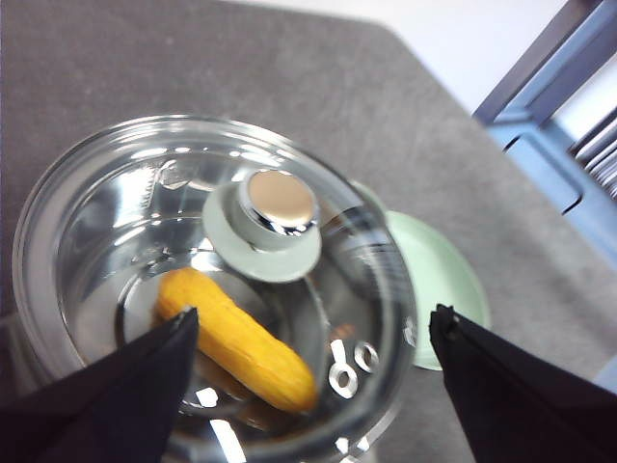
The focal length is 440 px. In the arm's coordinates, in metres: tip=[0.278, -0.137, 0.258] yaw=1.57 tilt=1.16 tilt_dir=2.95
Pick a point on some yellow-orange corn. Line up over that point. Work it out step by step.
Yellow-orange corn: pixel (236, 338)
Where the gripper would land: (221, 440)
Error right in the picture: about 0.009 m
Error up in the picture: about 0.077 m
Picture right, in the arm's axes = (cos(yaw), sin(yaw)) = (cos(1.57), sin(1.57)) = (0.001, 1.000)
Picture up, in the arm's axes = (-sin(yaw), cos(yaw)) = (-1.000, 0.001)
Move = error right * picture right + error up * picture up = 0.009 * (0.001, 1.000) + 0.077 * (-1.000, 0.001) = (-0.077, 0.009) m
New position = tip + move = (0.278, -0.137) + (-0.077, 0.009) = (0.201, -0.128) m
Distance to move = sqrt((-0.077)^2 + 0.009^2) = 0.078 m
Lined up before moving (within 0.02 m)? 0.078 >= 0.02, so no
